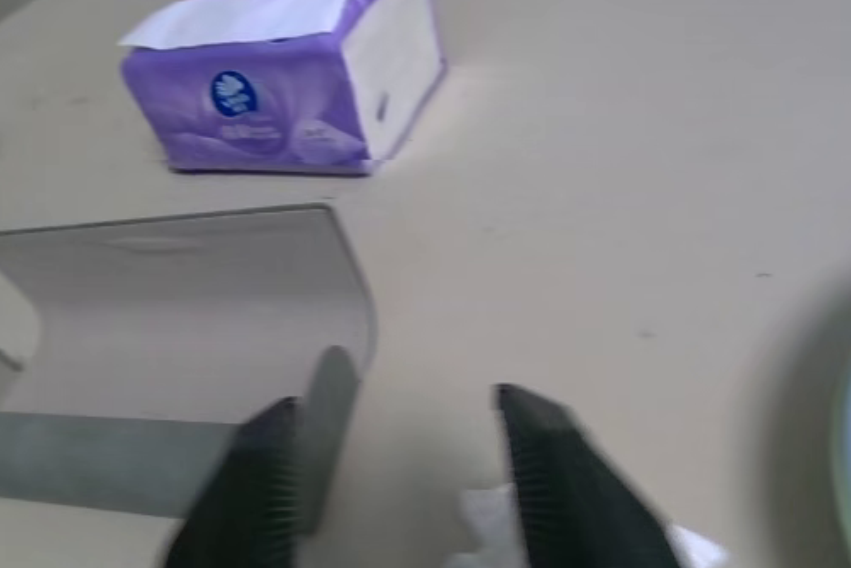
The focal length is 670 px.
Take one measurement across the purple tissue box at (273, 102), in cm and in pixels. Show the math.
Actual span ≈ 14.6 cm
Endpoints: (160, 139), (440, 49)
Apparent span = √((440 - 160)² + (139 - 49)²) = 294 px
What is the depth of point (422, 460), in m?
0.196
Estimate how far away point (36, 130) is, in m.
0.464
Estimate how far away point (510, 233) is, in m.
0.250
